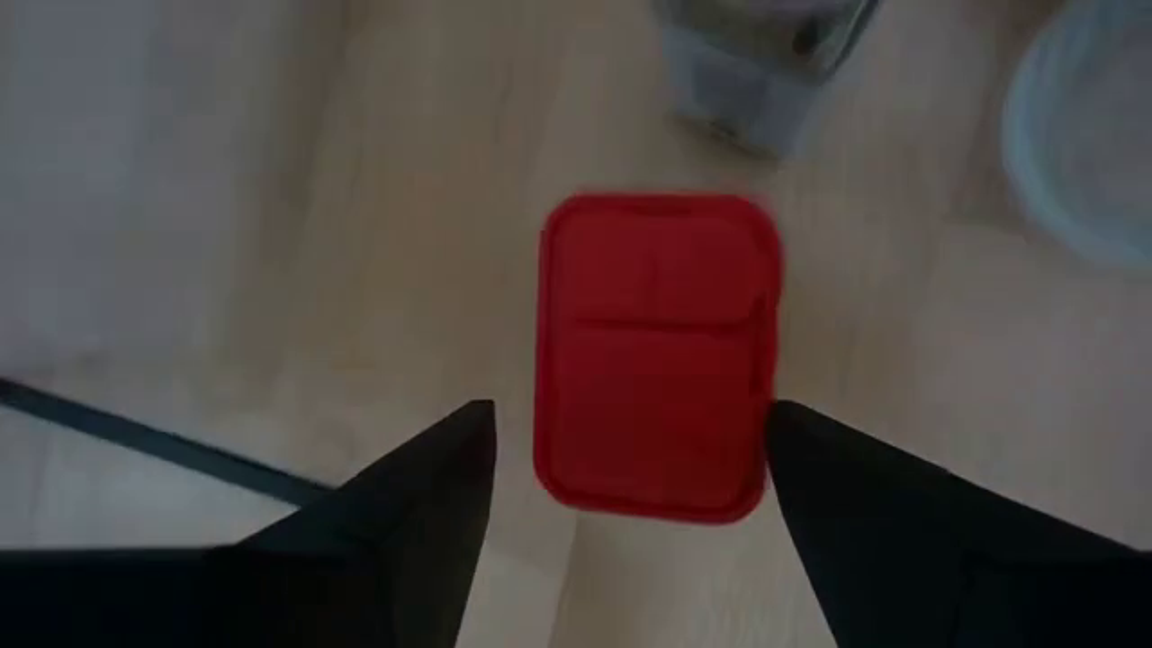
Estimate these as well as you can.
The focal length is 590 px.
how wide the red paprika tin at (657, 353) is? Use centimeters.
4.7 cm
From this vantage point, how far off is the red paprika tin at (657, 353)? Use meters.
0.113 m
